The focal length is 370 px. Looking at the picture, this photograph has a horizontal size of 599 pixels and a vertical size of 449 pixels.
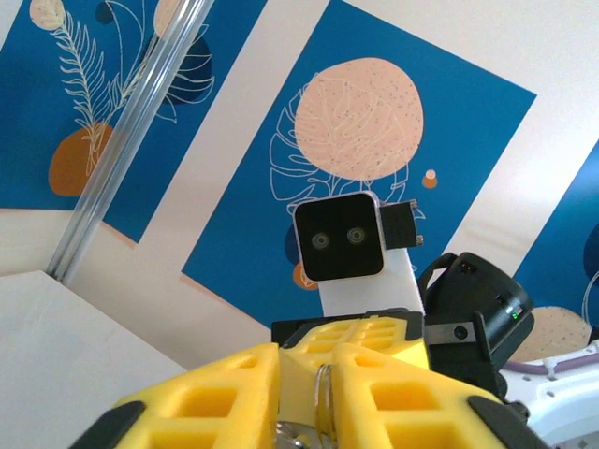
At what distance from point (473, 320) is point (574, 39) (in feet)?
2.331

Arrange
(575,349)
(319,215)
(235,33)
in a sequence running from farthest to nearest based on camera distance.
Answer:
(235,33) > (575,349) > (319,215)

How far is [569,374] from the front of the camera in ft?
1.024

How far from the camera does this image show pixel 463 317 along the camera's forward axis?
0.172 metres

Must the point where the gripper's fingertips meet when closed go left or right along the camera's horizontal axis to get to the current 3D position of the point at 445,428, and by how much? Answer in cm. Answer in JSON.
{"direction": "right", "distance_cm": 2.2}

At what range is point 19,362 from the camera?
1.643 ft

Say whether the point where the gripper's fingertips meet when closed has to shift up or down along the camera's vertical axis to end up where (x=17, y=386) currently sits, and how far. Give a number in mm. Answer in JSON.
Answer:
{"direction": "down", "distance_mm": 173}

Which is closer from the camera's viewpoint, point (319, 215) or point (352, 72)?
point (319, 215)

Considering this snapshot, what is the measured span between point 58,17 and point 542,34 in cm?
78.3

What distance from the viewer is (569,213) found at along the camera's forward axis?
634 mm

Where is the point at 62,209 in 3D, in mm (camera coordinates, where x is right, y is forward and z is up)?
(-471, 722, 29)

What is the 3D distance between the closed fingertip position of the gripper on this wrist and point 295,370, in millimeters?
21

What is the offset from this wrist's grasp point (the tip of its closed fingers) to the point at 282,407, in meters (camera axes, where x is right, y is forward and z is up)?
(-0.007, 0.016, -0.020)

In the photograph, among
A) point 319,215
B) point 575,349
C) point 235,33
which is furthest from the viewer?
point 235,33

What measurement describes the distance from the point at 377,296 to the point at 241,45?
689 mm

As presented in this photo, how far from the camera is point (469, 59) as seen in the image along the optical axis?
2.170 feet

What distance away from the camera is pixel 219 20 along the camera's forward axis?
73.7 cm

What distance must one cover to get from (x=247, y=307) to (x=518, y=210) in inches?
20.98

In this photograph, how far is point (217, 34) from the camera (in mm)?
738

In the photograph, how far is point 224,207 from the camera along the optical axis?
0.738 m

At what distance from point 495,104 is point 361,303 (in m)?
0.618

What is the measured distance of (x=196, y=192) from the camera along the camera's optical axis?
0.748m

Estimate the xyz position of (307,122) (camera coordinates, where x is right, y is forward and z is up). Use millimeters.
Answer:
(14, 710, 196)

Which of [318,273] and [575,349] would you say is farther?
[575,349]

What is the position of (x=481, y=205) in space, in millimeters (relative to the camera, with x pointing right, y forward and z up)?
(326, 658, 33)

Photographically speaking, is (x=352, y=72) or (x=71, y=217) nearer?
(x=352, y=72)

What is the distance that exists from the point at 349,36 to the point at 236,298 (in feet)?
1.819
